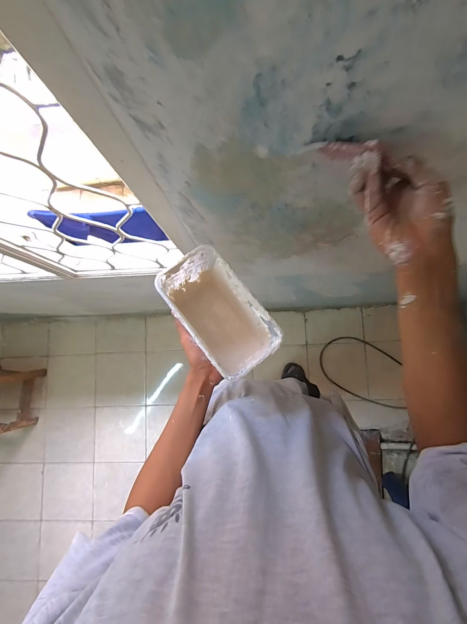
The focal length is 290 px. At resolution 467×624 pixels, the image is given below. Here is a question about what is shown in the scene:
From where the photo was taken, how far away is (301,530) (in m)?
0.239

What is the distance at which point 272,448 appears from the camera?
0.377 metres

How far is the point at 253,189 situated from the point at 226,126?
0.133 m

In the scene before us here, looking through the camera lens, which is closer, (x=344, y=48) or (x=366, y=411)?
(x=344, y=48)

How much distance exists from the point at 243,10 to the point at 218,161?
0.172m

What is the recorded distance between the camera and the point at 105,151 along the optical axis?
35.6cm

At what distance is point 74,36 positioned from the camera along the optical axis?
233 millimetres

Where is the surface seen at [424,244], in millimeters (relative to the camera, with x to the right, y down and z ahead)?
(204, -71, 308)

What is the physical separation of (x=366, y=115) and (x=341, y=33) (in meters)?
0.099

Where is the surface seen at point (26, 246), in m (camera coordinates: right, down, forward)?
(-0.526, -0.166, 0.736)

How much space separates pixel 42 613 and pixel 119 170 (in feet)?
1.487

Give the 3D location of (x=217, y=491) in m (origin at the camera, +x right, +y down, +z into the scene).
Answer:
(-0.016, 0.179, 0.285)

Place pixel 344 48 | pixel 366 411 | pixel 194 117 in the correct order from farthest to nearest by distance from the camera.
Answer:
pixel 366 411 > pixel 194 117 > pixel 344 48

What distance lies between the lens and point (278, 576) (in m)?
0.194

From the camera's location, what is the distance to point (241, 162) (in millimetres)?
386

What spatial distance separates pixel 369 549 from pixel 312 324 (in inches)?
57.79

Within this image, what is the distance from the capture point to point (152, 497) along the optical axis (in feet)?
1.386

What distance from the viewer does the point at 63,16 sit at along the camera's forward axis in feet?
0.722

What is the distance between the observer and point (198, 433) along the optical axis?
19.35 inches

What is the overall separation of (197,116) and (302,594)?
0.417 metres

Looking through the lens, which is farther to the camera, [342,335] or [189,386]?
[342,335]

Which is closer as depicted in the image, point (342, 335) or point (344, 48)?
point (344, 48)

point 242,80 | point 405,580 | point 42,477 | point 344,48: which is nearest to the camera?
point 405,580
